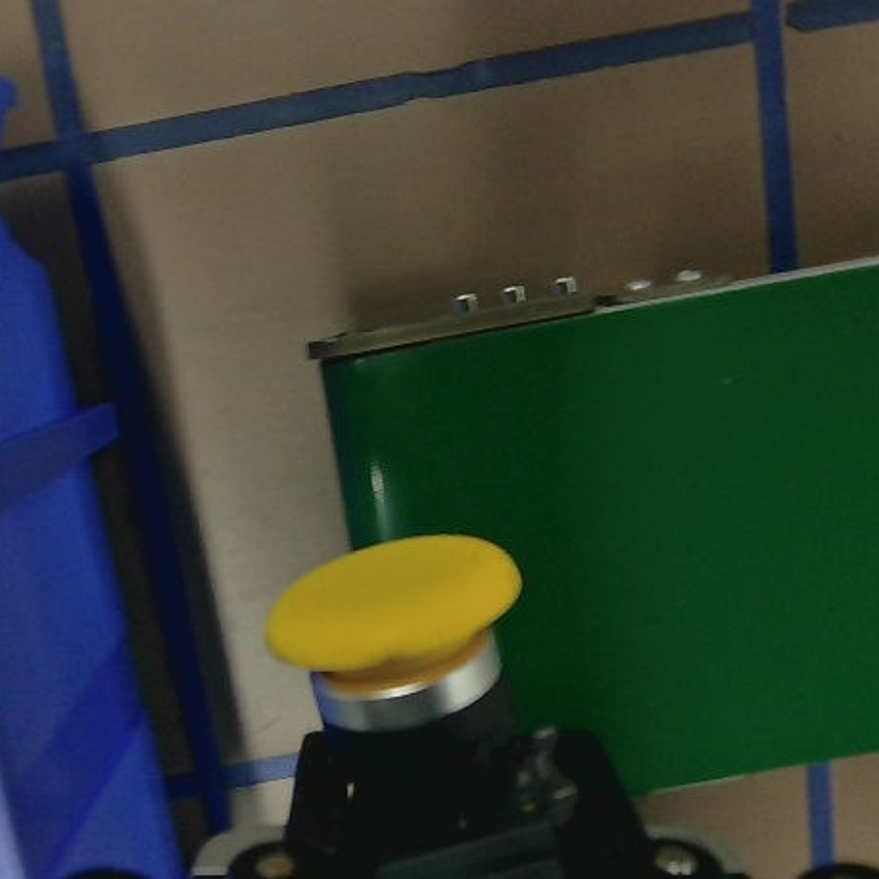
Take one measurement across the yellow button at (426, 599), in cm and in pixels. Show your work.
True size ≈ 4.2 cm
Endpoints: (267, 635), (520, 579)
Size in the image = √((520 − 267)² + (635 − 579)²) = 259 px
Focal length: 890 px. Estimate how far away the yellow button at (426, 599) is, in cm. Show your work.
Distance from the camera = focal length × true size / size in the image = 890 × 4.2 / 259 = 14.4 cm
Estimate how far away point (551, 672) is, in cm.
27.2
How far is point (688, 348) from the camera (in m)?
0.25
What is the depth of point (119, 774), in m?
0.30
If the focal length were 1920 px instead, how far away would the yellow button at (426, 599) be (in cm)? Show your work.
Distance from the camera = focal length × true size / size in the image = 1920 × 4.2 / 259 = 31.1 cm
